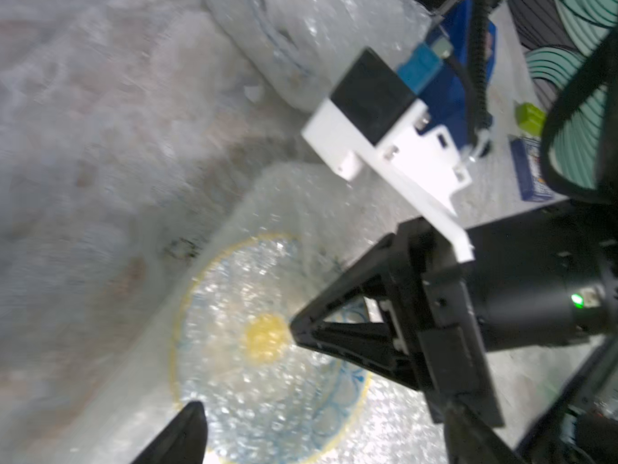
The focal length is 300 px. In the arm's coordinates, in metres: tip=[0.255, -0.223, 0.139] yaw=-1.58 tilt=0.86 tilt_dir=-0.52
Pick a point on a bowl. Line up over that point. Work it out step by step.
Bowl: at (253, 375)
Where the gripper would land: (246, 369)
Gap right in the image ≈ 0.005 m
Gap up in the image ≈ -0.003 m
Image right, in the arm's axes = (cos(yaw), sin(yaw)) = (cos(-1.58), sin(-1.58)) = (-0.009, -1.000)
Image up, in the arm's axes = (-sin(yaw), cos(yaw)) = (1.000, -0.009)
Move = gap right × image right + gap up × image up = 0.005 × (-0.009, -1.000) + (-0.003) × (1.000, -0.009) = (-0.003, -0.005) m
Goal = tip + move = (0.255, -0.223) + (-0.003, -0.005) = (0.252, -0.228) m
Length of the move = √((-0.003)² + (-0.005)²) = 0.006 m
Lined up before moving (within 0.02 m)? 0.006 < 0.02, so yes
